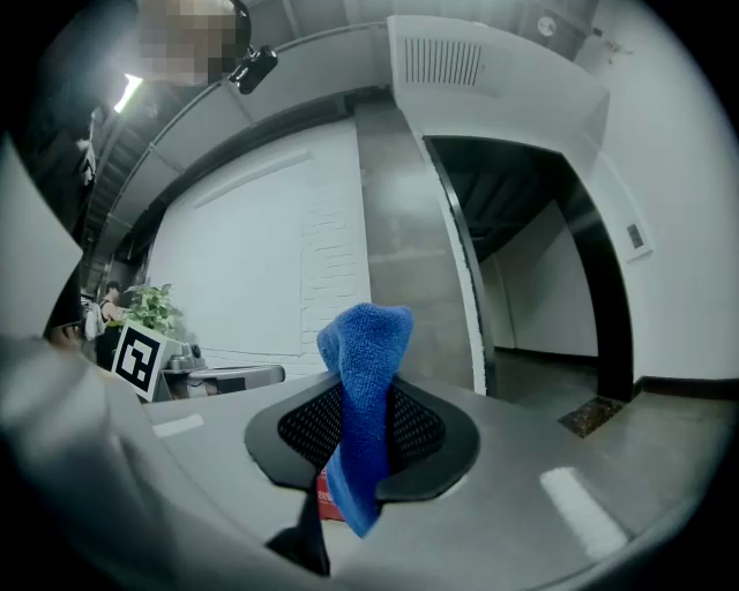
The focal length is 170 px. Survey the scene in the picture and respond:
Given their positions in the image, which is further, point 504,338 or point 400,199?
point 504,338

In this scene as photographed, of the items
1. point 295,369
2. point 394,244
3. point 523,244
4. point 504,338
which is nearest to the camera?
point 394,244

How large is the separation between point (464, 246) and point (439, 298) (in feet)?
1.44

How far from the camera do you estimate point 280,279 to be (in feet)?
3.38

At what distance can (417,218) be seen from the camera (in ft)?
2.49

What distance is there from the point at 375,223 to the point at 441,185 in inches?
24.54

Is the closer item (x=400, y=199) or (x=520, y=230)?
(x=400, y=199)

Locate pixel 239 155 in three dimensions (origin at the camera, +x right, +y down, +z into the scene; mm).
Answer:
(-1510, -1551, 1455)

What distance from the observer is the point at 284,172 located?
49.08 inches

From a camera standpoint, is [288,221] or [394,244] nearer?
[394,244]

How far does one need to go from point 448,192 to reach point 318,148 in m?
1.17

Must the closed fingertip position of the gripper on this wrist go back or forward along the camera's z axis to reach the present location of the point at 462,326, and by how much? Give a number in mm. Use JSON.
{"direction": "forward", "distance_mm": 525}

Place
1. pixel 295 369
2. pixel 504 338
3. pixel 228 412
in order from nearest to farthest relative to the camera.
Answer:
pixel 228 412 → pixel 295 369 → pixel 504 338

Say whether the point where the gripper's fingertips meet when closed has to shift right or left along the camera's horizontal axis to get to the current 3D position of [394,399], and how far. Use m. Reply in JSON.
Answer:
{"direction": "right", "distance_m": 0.020}

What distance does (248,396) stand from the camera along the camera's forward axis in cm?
6.1

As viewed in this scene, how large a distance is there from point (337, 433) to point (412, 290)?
0.64m

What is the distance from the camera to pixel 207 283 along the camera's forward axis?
3.709 ft

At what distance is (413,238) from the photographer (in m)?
0.74

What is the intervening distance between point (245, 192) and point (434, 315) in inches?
71.16

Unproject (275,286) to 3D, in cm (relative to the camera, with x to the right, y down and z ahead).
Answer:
(-59.3, -0.9, 102.7)

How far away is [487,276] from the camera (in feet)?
13.74

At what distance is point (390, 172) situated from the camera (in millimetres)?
839

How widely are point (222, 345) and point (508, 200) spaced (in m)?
3.90

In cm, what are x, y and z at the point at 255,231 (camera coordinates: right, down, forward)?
(-85.2, -42.7, 114.6)

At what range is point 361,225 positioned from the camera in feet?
3.37

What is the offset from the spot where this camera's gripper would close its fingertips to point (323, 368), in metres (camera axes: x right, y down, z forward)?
(-0.241, 0.388, 0.783)

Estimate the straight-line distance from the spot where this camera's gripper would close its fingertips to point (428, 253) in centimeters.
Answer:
69.1
